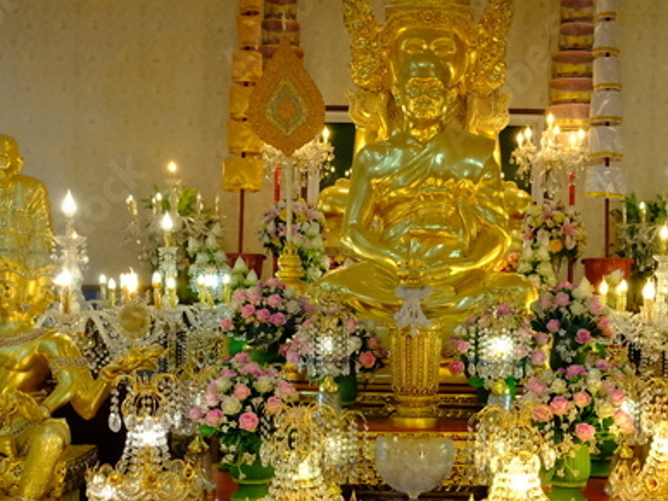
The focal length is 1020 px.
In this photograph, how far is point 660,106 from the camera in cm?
719

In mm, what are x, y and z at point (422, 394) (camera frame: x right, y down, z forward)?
(346, 563, 3916)

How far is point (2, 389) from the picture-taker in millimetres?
4119

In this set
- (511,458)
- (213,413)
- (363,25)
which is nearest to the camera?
(511,458)

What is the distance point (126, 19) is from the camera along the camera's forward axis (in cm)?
753

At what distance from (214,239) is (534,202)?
205cm

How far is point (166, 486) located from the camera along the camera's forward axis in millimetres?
3261

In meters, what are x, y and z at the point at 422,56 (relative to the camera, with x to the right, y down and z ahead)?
(0.41, -0.88, 4.70)

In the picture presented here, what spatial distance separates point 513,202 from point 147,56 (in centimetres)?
379

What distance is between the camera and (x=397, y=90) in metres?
4.76

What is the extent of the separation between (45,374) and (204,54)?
3688mm

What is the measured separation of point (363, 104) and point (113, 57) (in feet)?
10.5

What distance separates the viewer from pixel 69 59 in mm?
7556

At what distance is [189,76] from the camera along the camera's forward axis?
7.48 meters

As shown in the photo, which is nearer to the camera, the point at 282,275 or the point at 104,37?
the point at 282,275

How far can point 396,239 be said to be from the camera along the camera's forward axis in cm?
449

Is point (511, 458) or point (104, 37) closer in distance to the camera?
point (511, 458)

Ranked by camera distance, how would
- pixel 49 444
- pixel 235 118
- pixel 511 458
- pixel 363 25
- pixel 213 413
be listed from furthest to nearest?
1. pixel 235 118
2. pixel 363 25
3. pixel 49 444
4. pixel 213 413
5. pixel 511 458

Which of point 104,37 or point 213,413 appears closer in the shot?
point 213,413

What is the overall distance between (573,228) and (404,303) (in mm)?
1688

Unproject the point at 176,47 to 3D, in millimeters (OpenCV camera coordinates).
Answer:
(-1098, -1429, 7498)

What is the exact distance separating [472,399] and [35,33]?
4904mm

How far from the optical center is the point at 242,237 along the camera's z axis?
6.98m
